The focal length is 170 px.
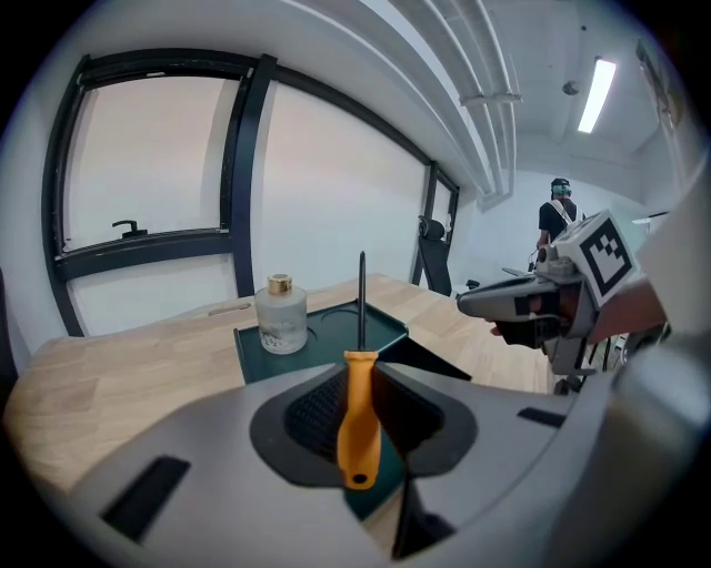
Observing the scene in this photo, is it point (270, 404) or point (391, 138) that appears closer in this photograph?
point (270, 404)

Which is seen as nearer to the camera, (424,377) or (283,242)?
(424,377)

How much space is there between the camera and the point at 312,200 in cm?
82.0

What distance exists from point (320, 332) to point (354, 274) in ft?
3.213

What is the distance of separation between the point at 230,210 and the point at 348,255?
0.736m

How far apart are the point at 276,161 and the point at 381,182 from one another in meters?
0.753

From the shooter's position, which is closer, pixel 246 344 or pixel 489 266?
pixel 246 344

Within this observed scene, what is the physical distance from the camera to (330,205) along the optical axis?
2.965ft

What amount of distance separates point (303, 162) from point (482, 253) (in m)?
2.963

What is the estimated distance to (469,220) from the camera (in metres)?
2.090

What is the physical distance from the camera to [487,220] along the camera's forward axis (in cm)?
231.0

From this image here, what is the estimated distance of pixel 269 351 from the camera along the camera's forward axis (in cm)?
19.0

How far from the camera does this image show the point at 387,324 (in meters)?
0.281

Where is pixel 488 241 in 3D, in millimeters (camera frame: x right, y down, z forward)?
(2238, -711, 2349)

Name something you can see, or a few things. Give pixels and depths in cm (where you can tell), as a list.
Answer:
- orange-handled screwdriver [358, 416]: 10.0 cm
- dark green drawer box [334, 334]: 24.5 cm
- frosted glass bottle [280, 316]

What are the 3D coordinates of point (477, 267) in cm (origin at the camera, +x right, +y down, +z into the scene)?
(209.3, -26.7, 250.8)

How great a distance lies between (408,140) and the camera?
1081 mm

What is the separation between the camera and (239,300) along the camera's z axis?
0.436 metres
